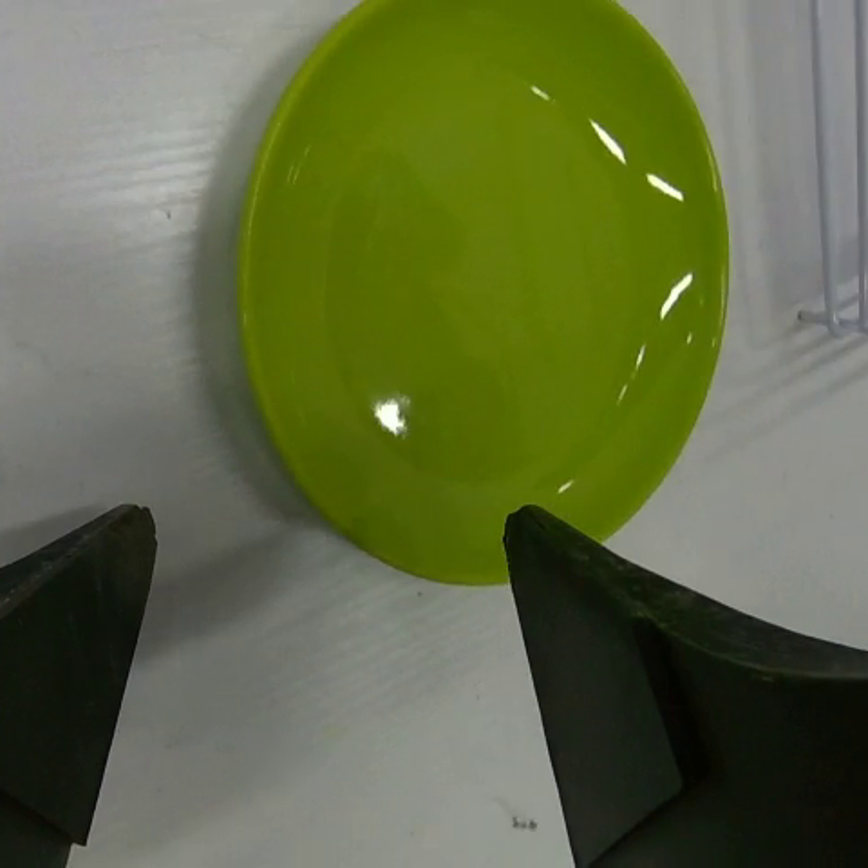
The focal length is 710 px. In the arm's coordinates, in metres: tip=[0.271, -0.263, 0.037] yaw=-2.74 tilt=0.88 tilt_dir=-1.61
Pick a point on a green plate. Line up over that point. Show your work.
Green plate: at (487, 272)
Spot straight below the gripper: (284, 499)
Offset right in the image ≈ 0.058 m
Offset up in the image ≈ 0.057 m
Image right, in the arm's axes = (cos(yaw), sin(yaw)) = (cos(-2.74), sin(-2.74)) = (-0.920, -0.391)
Image up, in the arm's axes = (-sin(yaw), cos(yaw)) = (0.391, -0.920)
Move = offset right × image right + offset up × image up = 0.058 × (-0.920, -0.391) + 0.057 × (0.391, -0.920) = (-0.031, -0.075) m
Goal = tip + move = (0.271, -0.263) + (-0.031, -0.075) = (0.240, -0.338) m
Length of the move = √((-0.031)² + (-0.075)²) = 0.081 m
Lined up before moving (within 0.02 m)? 0.081 ≥ 0.02, so no
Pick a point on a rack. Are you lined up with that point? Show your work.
Rack: at (859, 161)
Spot straight below the gripper: (284, 499)
Offset right in the image ≈ 0.230 m
Offset up in the image ≈ 0.106 m
Image right, in the arm's axes = (cos(yaw), sin(yaw)) = (cos(-2.74), sin(-2.74)) = (-0.920, -0.391)
Image up, in the arm's axes = (-sin(yaw), cos(yaw)) = (0.391, -0.920)
Move = offset right × image right + offset up × image up = 0.230 × (-0.920, -0.391) + 0.106 × (0.391, -0.920) = (-0.170, -0.187) m
Goal = tip + move = (0.271, -0.263) + (-0.170, -0.187) = (0.101, -0.450) m
Length of the move = √((-0.170)² + (-0.187)²) = 0.253 m
Lined up (within 0.02 m)? 0.253 ≥ 0.02, so no
